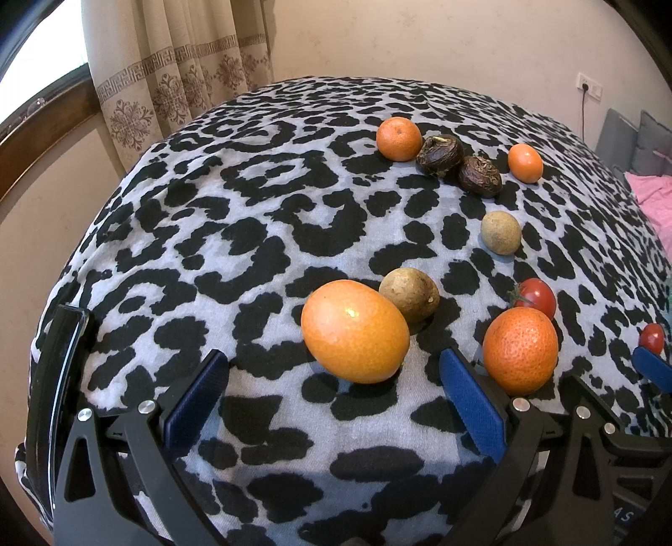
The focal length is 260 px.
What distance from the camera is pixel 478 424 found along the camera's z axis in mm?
67

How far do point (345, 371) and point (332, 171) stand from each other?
0.155 m

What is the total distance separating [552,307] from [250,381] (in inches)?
6.02

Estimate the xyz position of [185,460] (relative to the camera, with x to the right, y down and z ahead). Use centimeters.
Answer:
(-6.5, 8.2, 7.9)

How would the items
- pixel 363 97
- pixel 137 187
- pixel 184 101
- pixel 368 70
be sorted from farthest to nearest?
pixel 368 70
pixel 184 101
pixel 363 97
pixel 137 187

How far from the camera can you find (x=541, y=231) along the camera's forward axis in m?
0.150

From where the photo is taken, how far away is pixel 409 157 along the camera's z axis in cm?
19.3

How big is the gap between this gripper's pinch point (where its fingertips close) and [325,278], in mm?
35

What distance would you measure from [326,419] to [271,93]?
18.12 inches

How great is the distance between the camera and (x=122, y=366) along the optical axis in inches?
4.08

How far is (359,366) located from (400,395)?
2.8cm

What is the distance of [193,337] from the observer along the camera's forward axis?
117 millimetres

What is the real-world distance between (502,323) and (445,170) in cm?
13.2

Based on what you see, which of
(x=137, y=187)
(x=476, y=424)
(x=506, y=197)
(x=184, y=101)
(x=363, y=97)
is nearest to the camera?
(x=476, y=424)

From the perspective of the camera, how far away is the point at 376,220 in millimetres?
160

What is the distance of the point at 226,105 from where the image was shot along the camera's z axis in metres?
0.320

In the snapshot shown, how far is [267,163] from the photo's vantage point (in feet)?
0.674

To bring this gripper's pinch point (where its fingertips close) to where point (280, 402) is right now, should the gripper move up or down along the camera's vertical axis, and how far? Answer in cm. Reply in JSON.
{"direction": "down", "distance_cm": 1.8}

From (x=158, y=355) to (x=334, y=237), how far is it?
0.122 m

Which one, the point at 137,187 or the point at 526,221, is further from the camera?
the point at 137,187

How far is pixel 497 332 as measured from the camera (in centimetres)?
8.7

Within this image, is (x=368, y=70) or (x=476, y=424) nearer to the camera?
(x=476, y=424)

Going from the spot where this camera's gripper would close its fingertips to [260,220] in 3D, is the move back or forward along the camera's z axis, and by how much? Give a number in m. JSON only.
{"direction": "forward", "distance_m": 0.035}

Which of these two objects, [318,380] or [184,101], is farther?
[184,101]

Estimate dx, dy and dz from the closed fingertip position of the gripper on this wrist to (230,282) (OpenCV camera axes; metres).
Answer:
(-0.058, -0.032, 0.007)

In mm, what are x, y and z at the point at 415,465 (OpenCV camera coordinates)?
(32, 75, 78)

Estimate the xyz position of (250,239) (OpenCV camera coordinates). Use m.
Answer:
(-0.052, -0.024, 0.155)
